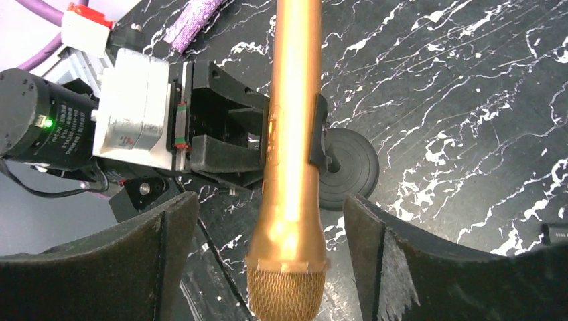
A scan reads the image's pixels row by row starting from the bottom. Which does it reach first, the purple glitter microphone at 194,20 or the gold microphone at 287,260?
The gold microphone.
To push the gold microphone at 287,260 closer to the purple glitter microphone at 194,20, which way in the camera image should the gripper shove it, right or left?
Left.
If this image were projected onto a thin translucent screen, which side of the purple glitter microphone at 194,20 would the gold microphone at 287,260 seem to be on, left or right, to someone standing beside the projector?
Right.
